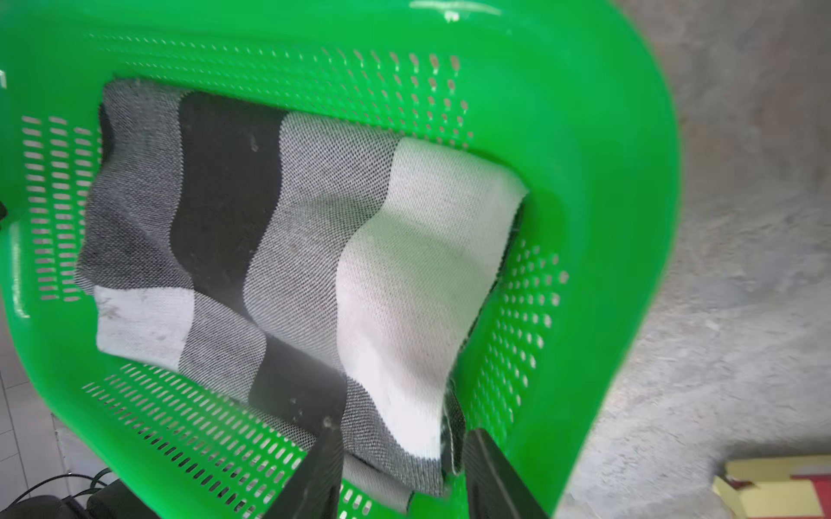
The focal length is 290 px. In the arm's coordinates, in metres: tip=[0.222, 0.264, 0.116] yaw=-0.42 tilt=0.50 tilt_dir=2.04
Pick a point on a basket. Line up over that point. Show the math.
Basket: at (529, 83)
Going straight down, the gripper lands at: (439, 380)
Error right in the picture ≈ 0.028 m
Error up in the picture ≈ 0.104 m
Picture right, in the arm's axes = (cos(yaw), sin(yaw)) = (cos(-0.42), sin(-0.42)) = (0.913, -0.408)
Picture up, in the arm's axes = (-sin(yaw), cos(yaw)) = (0.408, 0.913)
Move = error right × picture right + error up × picture up = 0.028 × (0.913, -0.408) + 0.104 × (0.408, 0.913) = (0.068, 0.084) m
Target = tip + move = (0.222, 0.264) + (0.068, 0.084) = (0.290, 0.348) m
Length of the move = √(0.068² + 0.084²) = 0.108 m
Lined up before the move (within 0.02 m)? 0.108 ≥ 0.02, so no
